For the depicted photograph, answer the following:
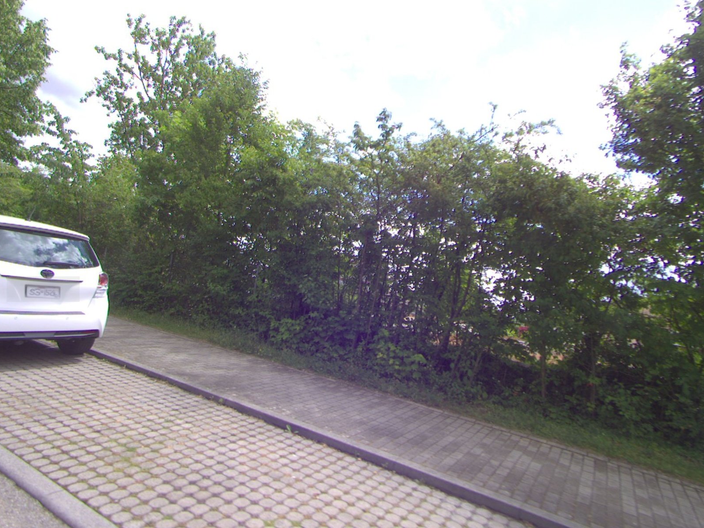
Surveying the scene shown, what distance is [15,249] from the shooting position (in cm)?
484

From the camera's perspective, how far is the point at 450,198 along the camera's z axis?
6.13 metres

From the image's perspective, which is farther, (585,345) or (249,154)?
(249,154)

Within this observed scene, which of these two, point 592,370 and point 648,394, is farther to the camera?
point 592,370

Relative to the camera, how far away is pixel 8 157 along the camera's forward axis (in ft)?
32.6

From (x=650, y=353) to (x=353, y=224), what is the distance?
475 centimetres

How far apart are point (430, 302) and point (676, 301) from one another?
3.20 metres

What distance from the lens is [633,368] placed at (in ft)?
19.7

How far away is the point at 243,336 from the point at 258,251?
7.54 feet

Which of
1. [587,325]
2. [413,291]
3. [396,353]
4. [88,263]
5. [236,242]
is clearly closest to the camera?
[88,263]

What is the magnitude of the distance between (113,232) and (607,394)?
39.0 feet

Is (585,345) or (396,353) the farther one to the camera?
(396,353)

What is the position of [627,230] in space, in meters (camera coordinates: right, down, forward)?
(3.35, -0.39, 5.21)

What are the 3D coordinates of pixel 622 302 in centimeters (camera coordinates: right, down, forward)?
(389, 54, 614)

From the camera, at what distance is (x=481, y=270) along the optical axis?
6.79m

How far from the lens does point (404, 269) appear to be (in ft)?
23.6

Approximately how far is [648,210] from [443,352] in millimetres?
3401

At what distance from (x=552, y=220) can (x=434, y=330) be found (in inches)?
99.2

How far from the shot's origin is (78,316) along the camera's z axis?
17.3ft

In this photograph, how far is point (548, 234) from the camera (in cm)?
604

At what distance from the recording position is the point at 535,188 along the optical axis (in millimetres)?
5427

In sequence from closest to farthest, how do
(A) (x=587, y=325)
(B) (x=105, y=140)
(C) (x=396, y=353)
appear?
(A) (x=587, y=325) → (C) (x=396, y=353) → (B) (x=105, y=140)

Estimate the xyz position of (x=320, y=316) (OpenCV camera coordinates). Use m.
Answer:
(-0.53, 0.87, 7.41)
